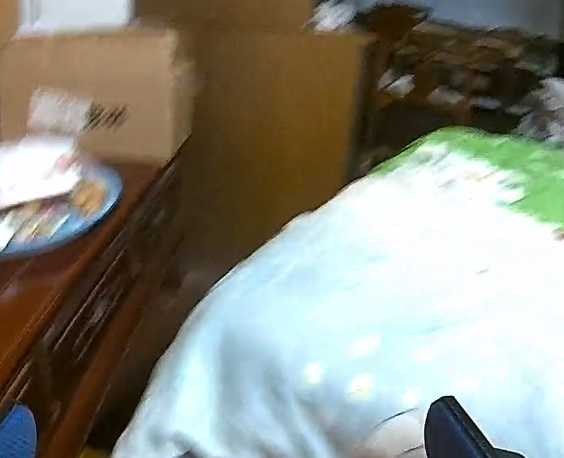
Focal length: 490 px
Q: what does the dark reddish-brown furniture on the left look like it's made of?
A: It looks like it's made of wood.
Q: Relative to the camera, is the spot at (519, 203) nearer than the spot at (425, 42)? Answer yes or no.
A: yes
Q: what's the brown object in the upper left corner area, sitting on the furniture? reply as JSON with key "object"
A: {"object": "cardboard box"}
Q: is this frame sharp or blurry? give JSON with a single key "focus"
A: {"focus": "blurry"}
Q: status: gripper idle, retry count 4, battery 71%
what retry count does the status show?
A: 4 retries
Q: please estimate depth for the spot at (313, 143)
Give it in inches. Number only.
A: 45.1
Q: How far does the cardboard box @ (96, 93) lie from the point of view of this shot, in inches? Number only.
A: 34.4
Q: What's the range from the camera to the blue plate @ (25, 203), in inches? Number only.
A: 26.3
